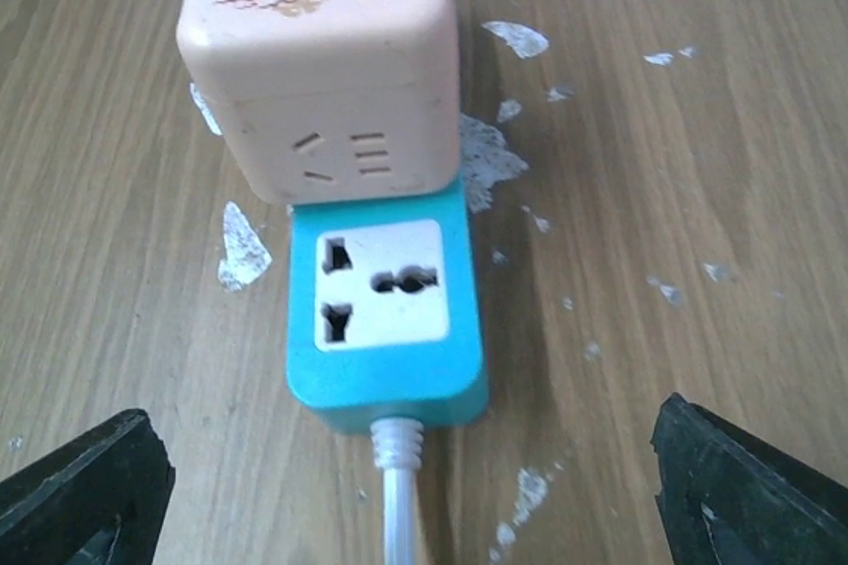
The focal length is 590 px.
Sweeping your gaze up the frame from its lower edge, which would you notice first, the blue plug at x=383, y=320 or the beige plug at x=317, y=31?
=> the blue plug
Were the photo printed and hung upside down on a wall, which of the beige plug at x=317, y=31 or the blue plug at x=383, y=320 would be seen nearer the floor?
=> the beige plug
